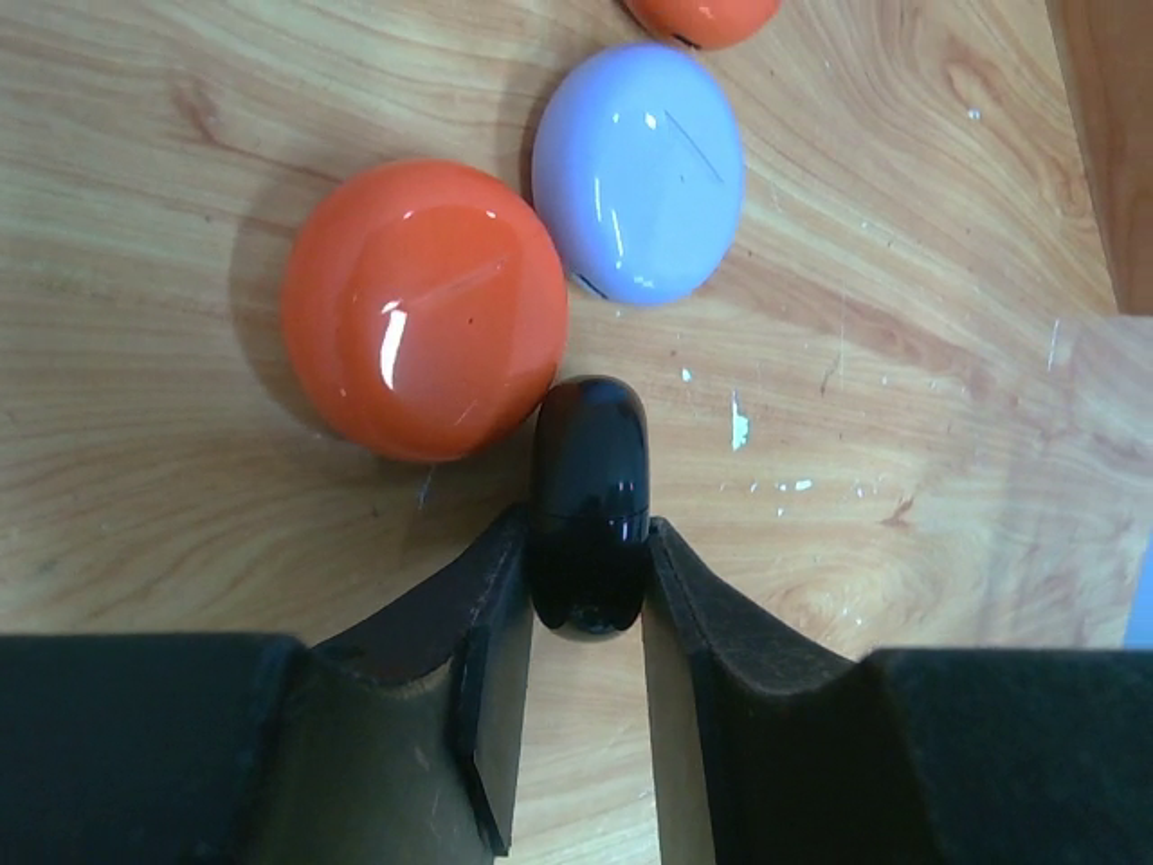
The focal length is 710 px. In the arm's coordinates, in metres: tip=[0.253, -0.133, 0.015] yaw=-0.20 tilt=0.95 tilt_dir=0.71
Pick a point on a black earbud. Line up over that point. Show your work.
Black earbud: pixel (586, 554)
Where the gripper would land: (552, 514)
Error right in the picture ~ -0.023 m, ignoring height (the point only appears right of the landing spot because of the viewpoint)
Error up in the picture ~ 0.006 m, ignoring height (the point only appears below the landing spot because of the viewpoint)
Picture right, in the arm's axes = (cos(yaw), sin(yaw)) = (cos(-0.20), sin(-0.20)) = (0.980, -0.199)
Picture up, in the arm's axes = (-sin(yaw), cos(yaw)) = (0.199, 0.980)
Move = error right * picture right + error up * picture up = -0.023 * (0.980, -0.199) + 0.006 * (0.199, 0.980) = (-0.021, 0.010) m
Target = tip + move = (0.253, -0.133) + (-0.021, 0.010) = (0.232, -0.123) m
Distance to move = sqrt((-0.021)**2 + 0.010**2) = 0.023 m
Lined up already (within 0.02 m)? 0.023 >= 0.02, so no
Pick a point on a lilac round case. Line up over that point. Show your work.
Lilac round case: pixel (638, 166)
Where the gripper would land: (552, 514)
Error right in the picture ~ 0.002 m
Error up in the picture ~ 0.071 m
Picture right, in the arm's axes = (cos(yaw), sin(yaw)) = (cos(-0.20), sin(-0.20)) = (0.980, -0.199)
Picture up, in the arm's axes = (-sin(yaw), cos(yaw)) = (0.199, 0.980)
Move = error right * picture right + error up * picture up = 0.002 * (0.980, -0.199) + 0.071 * (0.199, 0.980) = (0.016, 0.069) m
Target = tip + move = (0.253, -0.133) + (0.016, 0.069) = (0.269, -0.064) m
Distance to move = sqrt(0.016**2 + 0.069**2) = 0.071 m
Lined up already (within 0.02 m)? 0.071 >= 0.02, so no
